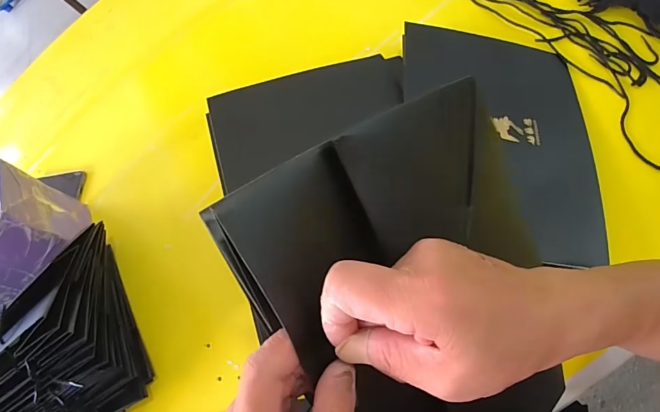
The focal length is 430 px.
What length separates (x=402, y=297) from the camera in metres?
0.16

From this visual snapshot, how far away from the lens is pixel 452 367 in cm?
15.9

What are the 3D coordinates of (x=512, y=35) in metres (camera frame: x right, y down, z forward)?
(0.247, -0.240, 0.505)

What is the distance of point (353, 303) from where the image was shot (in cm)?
16.5

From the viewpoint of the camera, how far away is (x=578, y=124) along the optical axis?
0.43m

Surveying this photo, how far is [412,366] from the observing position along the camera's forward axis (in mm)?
171

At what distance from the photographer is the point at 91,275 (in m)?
0.42

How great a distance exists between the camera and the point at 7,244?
1.430 feet

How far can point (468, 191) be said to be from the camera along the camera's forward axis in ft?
0.87

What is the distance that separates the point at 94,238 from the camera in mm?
473

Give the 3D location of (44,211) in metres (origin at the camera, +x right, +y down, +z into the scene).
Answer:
(-0.380, -0.010, 0.480)
